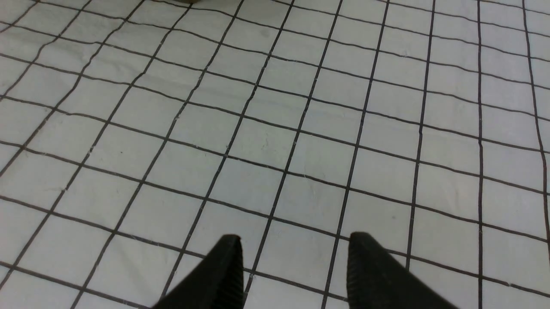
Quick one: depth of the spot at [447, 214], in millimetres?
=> 288
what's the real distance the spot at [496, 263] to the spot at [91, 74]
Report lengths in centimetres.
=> 35.2
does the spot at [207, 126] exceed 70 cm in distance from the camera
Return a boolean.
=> False
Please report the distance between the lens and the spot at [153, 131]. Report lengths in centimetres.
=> 31.1
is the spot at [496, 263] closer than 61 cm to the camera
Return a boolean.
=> True
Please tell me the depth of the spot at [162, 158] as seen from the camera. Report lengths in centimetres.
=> 29.8
